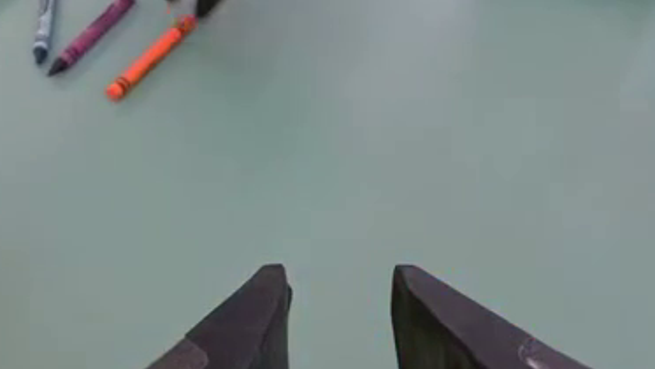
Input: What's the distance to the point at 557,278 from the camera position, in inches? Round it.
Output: Its depth is about 11 in.
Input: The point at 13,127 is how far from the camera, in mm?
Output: The camera is 293 mm from the point at 13,127.
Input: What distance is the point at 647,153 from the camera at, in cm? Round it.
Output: That's 33 cm.
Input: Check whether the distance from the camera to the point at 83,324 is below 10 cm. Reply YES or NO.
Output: NO.
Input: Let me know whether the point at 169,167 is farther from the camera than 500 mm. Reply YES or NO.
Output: NO.
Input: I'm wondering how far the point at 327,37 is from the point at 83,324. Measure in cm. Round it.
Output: 23 cm
